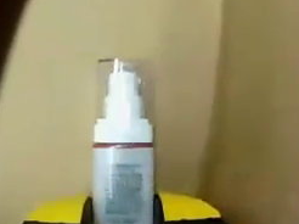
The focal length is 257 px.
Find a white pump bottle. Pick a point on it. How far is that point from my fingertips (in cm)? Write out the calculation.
Where the fingertips would meet: at (118, 180), depth ≈ 12.4 cm
White pump bottle: at (123, 182), depth ≈ 10.4 cm
Ahead = object depth - fingertip depth = 10.4 - 12.4 = -2.0 cm
Right of the fingertips ≈ 0.2 cm
Down from the fingertips ≈ -0.8 cm
Distance = √(ahead² + right² + down²) = √((-2.0)² + 0.2² + (-0.8)²) = 2.2 cm
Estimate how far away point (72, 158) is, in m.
0.132
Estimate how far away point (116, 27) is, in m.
0.150
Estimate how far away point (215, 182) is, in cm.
11.9
